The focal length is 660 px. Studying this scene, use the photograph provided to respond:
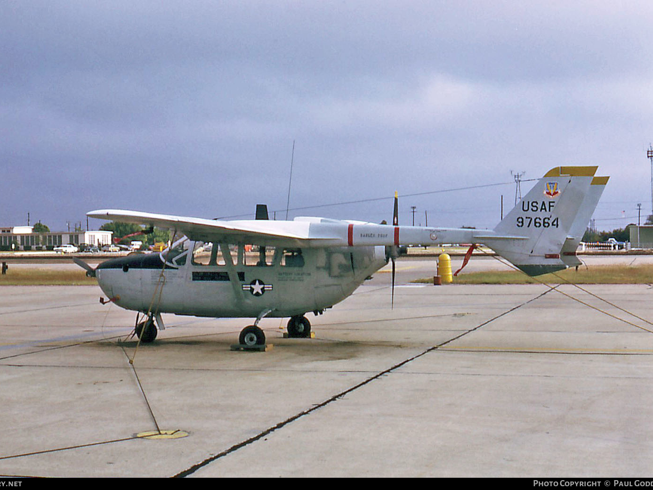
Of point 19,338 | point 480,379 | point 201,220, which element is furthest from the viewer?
point 19,338

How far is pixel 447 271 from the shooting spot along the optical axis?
110 ft

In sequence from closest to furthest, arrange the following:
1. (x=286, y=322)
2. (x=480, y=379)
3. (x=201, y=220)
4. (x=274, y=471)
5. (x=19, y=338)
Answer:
(x=274, y=471) < (x=480, y=379) < (x=201, y=220) < (x=19, y=338) < (x=286, y=322)

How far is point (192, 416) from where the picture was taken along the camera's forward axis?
7239 millimetres

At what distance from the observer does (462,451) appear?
5.85 meters

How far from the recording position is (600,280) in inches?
1221

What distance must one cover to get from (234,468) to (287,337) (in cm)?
867

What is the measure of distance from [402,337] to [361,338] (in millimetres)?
862

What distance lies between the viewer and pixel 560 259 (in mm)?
12226

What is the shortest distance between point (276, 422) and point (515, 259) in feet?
22.7

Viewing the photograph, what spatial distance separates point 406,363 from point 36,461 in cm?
622

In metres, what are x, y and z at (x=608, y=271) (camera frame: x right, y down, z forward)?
(16.19, 1.50, 38.39)

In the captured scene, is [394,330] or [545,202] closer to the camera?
[545,202]

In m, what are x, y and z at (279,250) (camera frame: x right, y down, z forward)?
(-0.92, 0.12, 12.95)

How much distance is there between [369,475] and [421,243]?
24.1 ft

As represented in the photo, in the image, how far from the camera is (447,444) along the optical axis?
19.9 ft

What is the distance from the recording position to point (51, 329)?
1597 centimetres

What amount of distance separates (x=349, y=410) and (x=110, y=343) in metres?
7.79

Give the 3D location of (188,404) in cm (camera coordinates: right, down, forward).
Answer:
(-163, 188, 780)

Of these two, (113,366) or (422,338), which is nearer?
(113,366)

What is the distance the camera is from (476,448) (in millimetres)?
5932

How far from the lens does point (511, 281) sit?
103 feet

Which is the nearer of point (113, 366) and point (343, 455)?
point (343, 455)
